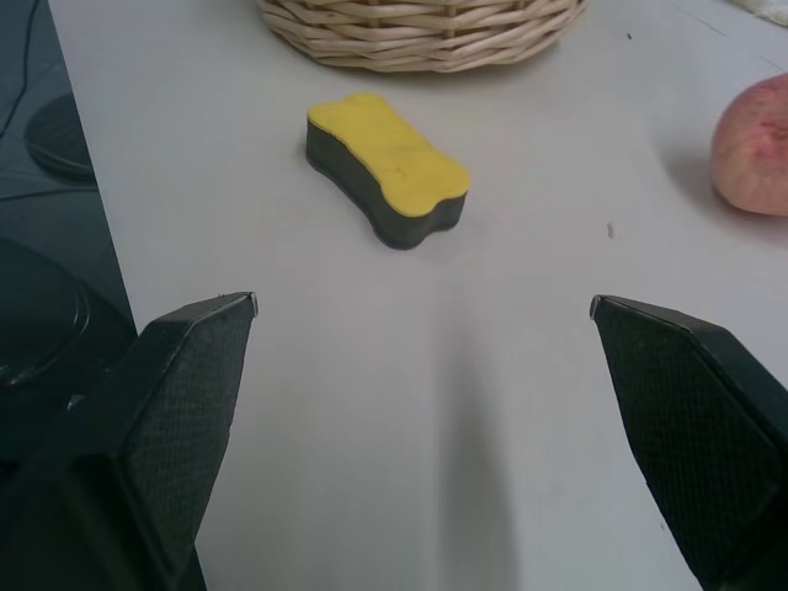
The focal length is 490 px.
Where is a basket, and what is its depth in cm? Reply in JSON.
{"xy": [384, 36], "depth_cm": 22.3}
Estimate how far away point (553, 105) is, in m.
0.251
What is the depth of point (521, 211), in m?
0.211
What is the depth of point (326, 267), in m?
0.188
